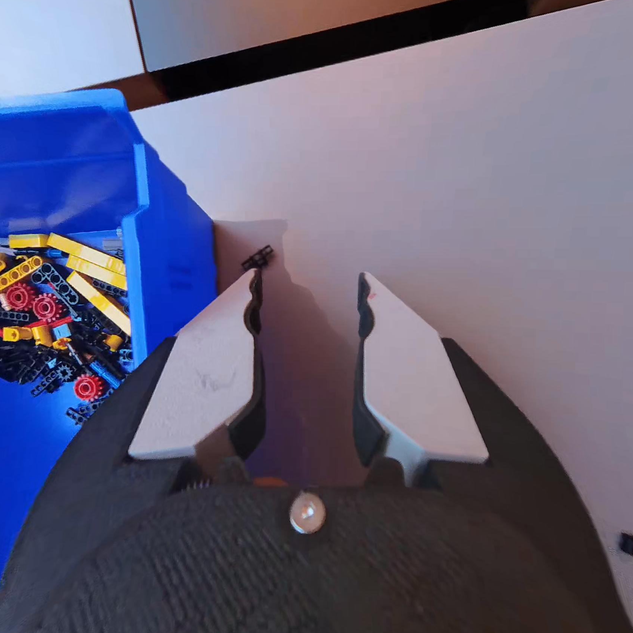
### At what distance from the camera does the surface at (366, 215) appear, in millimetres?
About 182 millimetres from the camera.

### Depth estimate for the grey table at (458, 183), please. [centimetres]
It's 17.9 centimetres away.

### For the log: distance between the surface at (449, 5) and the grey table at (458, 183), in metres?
Close to 0.106 metres.

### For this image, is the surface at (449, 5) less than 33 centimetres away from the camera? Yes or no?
yes

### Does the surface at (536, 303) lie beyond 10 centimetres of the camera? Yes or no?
yes

